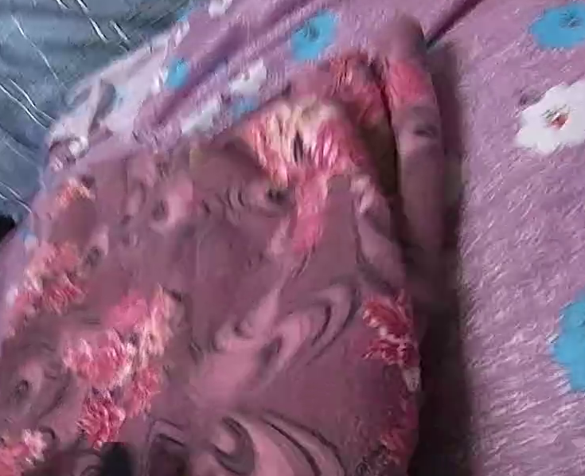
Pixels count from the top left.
Is the surface at column 333, row 330 nearer the camera than the surface at column 253, row 208, or is it the reverse?
the surface at column 333, row 330

Find the depth of the surface at column 277, row 78.
21.7 cm

What is the Euclidean distance between the surface at column 253, row 208 and the surface at column 227, row 301?
2.9 cm

